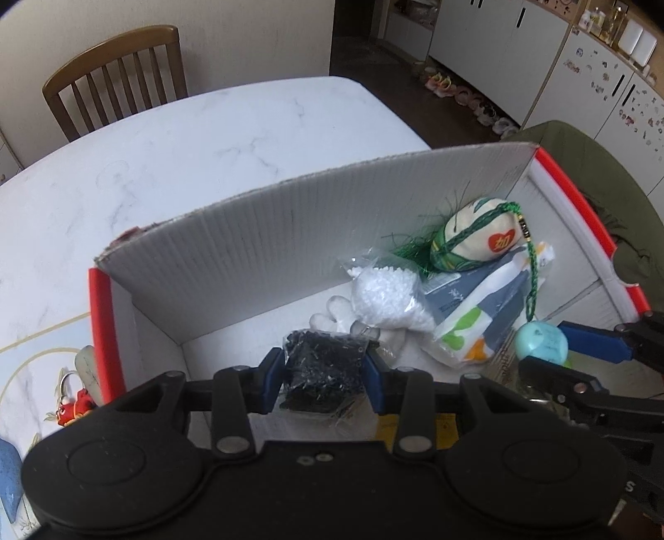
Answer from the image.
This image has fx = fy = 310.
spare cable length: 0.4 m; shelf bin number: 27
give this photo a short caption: a gripper reaching into an open box of small items
Please report the distance between the lens and the red keychain at <75, 405>. No need to be exact. Spell it out. fifteen centimetres
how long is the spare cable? the spare cable is 0.4 m long.
Tell me the distance from the viewpoint to the printed packet at <477, 324>. No need to be exact. Spell it out. sixteen centimetres
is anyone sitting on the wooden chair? no, it's empty
Report the depth value at the white cardboard box at <233, 233>. No need to be exact. Spell it out. thirteen centimetres
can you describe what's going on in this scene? a black two-jaw gripper is reaching into an open white box with red edges, with a dark plastic-wrapped item between its jaws. the box also holds a bag of small white pieces, a printed packet and a decorated ornament with a green cord. it sits by a pale marbled table, with a wooden chair, white cabinets and some shoes in the background.
Can you tell how far the spot at <480, 130> is from the camera? No need to be exact. Spell it out. one hundred sixty-one centimetres
